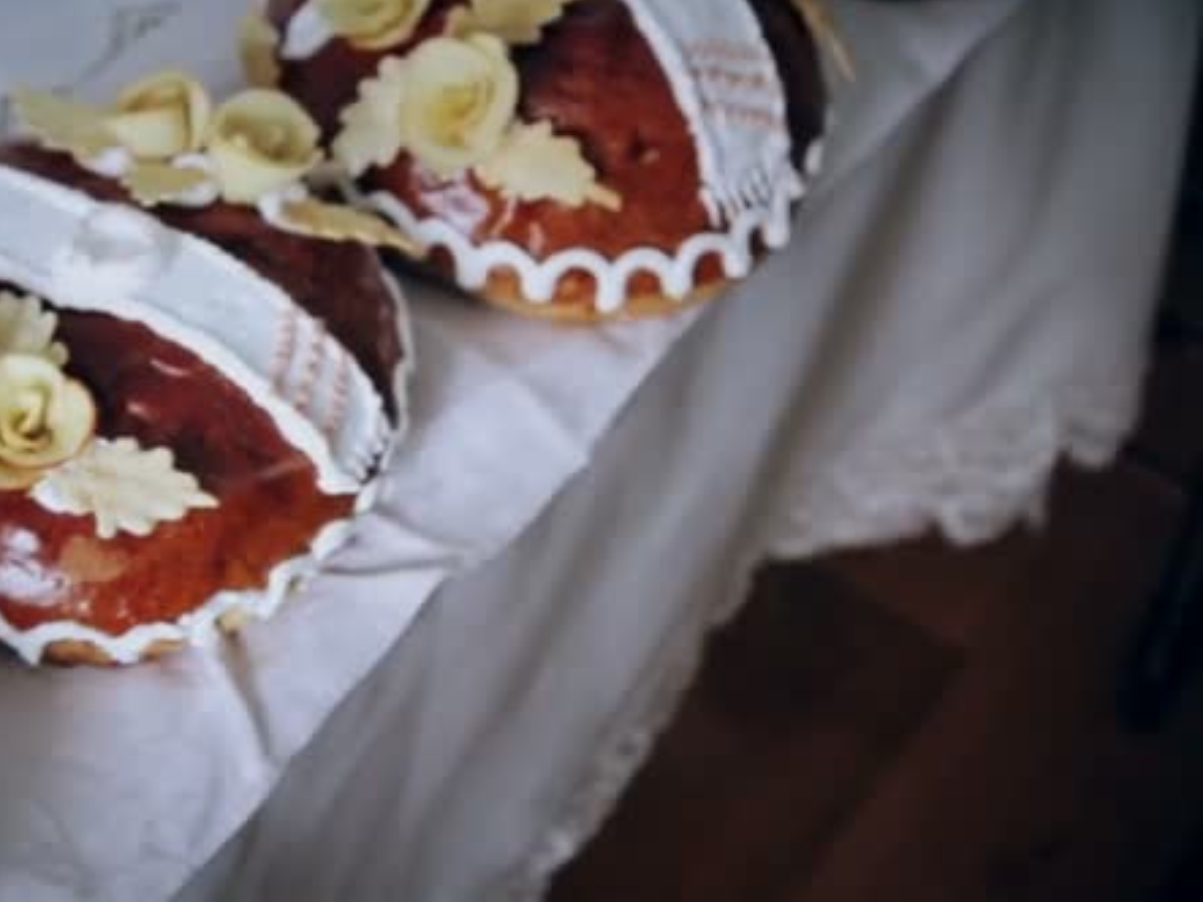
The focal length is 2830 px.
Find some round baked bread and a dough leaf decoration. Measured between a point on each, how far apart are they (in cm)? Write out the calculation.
Round baked bread: pixel (161, 395), depth ≈ 117.6 cm
Dough leaf decoration: pixel (120, 487), depth ≈ 115.3 cm
Difference in the image plane ≈ 4.1 cm
Depth difference = 117.6 - 115.3 = 2.3 cm
Distance = √(difference in the image plane² + depth difference²) = √(4.1² + 2.3²) = 4.7 cm
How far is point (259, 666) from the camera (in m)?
1.213
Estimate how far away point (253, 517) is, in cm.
118.5
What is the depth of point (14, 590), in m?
1.161
